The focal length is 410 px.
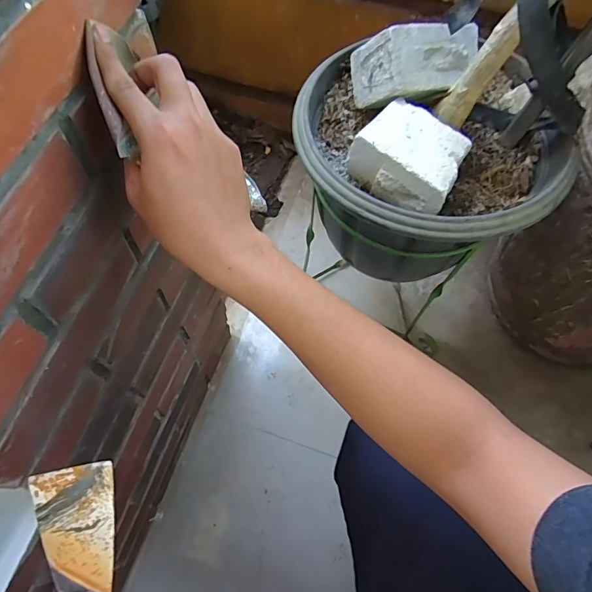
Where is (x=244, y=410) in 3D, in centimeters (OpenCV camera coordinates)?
(-10.7, 23.8, 84.4)

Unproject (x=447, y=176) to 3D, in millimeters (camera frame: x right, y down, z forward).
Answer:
(175, -138, 493)

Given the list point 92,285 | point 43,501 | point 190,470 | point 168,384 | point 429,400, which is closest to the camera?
point 43,501

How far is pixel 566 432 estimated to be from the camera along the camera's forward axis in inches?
34.24

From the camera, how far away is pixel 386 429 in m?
0.331

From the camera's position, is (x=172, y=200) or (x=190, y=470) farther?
(x=190, y=470)

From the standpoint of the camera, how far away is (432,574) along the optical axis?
41.7 cm

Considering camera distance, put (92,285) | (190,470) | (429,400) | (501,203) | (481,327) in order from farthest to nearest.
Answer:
(481,327) → (190,470) → (501,203) → (92,285) → (429,400)

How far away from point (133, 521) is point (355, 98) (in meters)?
0.749

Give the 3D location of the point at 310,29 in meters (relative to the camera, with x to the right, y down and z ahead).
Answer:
(0.033, -0.615, 0.988)

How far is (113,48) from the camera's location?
0.291 m

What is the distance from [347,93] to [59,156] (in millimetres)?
456

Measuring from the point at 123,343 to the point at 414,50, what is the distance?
1.626 ft

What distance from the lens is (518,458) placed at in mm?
293

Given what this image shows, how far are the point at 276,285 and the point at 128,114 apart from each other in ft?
0.498

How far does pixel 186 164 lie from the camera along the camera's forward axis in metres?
0.280

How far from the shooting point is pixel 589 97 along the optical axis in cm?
62.2

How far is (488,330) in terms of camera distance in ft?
3.227

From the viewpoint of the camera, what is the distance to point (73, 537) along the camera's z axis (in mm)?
259

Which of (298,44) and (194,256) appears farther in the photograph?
(298,44)

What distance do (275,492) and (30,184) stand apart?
2.319 feet

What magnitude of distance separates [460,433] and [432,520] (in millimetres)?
186
